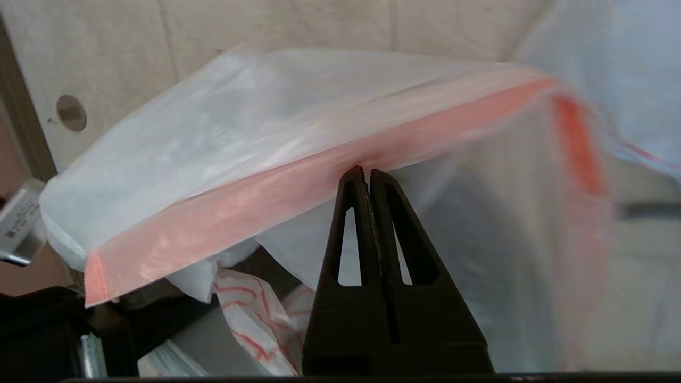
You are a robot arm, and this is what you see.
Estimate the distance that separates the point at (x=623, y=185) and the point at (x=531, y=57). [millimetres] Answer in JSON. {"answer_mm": 184}
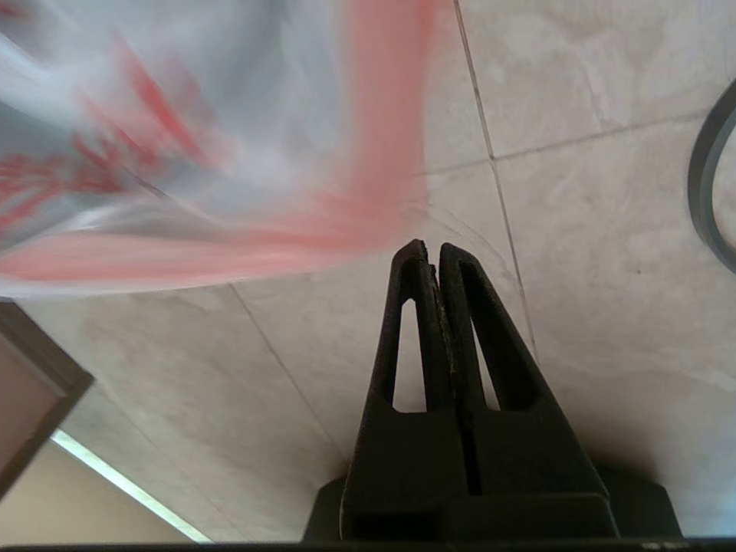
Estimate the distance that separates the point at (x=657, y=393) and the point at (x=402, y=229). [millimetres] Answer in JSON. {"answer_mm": 361}
